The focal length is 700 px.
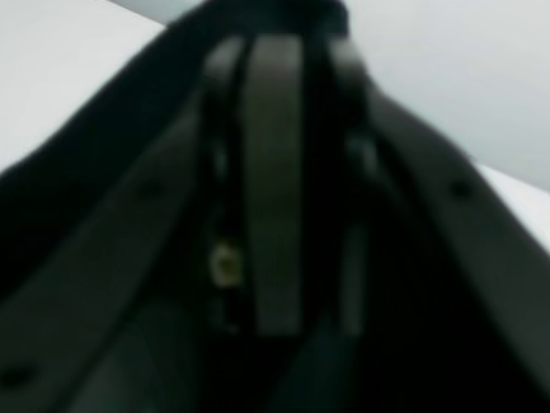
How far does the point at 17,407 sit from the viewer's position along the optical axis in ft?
0.19

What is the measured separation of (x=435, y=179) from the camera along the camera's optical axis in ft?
0.28

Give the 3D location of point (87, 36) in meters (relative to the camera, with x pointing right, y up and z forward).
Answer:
(-0.156, 0.143, 0.576)

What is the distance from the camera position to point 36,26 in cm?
57.2

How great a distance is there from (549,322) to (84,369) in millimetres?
41

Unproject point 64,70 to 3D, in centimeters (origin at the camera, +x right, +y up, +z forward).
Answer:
(-16.4, 10.7, 54.4)

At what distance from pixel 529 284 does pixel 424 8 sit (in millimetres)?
564

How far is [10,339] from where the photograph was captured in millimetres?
64

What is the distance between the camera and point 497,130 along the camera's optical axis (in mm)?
631

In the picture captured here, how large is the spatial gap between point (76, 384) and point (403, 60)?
60.6 cm

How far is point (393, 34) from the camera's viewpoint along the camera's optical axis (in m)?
0.62

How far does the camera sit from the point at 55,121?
20.02 inches

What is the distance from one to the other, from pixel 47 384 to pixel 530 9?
1.873 ft

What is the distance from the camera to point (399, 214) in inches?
3.32

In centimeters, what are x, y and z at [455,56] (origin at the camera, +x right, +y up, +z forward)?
(16.2, 13.4, 60.5)

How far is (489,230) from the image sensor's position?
0.07 metres
